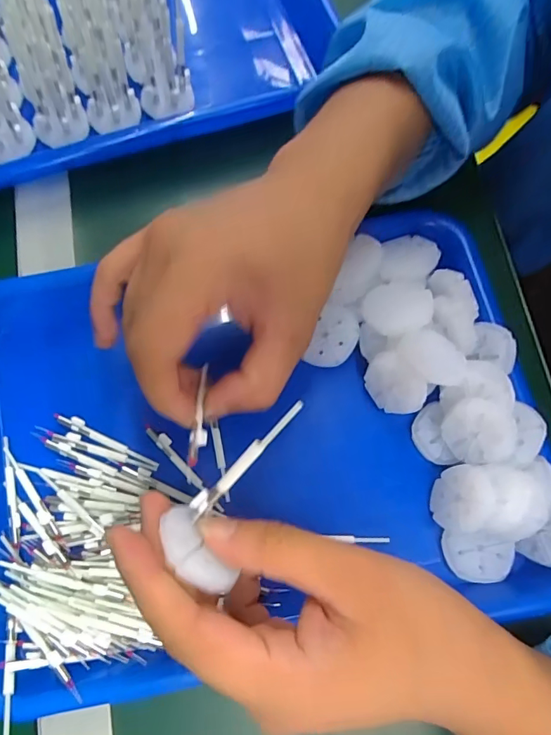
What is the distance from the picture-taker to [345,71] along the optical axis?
288mm

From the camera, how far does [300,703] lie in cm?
13.4

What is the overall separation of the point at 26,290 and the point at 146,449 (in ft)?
0.407

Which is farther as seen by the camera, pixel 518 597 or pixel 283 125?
pixel 283 125

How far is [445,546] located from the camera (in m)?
0.263

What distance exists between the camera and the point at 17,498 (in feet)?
0.784

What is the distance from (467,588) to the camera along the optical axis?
25.4 centimetres

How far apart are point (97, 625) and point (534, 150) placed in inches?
14.90

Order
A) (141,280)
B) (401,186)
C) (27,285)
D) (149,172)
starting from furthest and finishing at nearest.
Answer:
(149,172)
(401,186)
(27,285)
(141,280)

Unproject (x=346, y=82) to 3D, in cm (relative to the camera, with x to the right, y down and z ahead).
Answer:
(3.3, -14.2, 28.8)

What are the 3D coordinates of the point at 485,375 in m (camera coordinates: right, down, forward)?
(0.111, 0.012, 0.271)

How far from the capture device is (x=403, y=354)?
0.275 m

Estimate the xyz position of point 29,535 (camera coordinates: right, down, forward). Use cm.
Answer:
(-14.3, 10.0, 23.3)

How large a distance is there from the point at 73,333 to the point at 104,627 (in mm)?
178

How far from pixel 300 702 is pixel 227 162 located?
0.369 m

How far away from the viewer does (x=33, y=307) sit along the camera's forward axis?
28.1 cm

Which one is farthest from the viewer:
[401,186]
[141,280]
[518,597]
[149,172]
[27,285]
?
[149,172]

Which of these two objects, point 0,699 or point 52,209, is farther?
point 52,209

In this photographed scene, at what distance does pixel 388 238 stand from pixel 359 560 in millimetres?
223

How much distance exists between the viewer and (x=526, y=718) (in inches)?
6.50

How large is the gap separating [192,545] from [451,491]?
163 millimetres

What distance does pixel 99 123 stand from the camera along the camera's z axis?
0.363 meters

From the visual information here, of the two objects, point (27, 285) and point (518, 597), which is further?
point (27, 285)
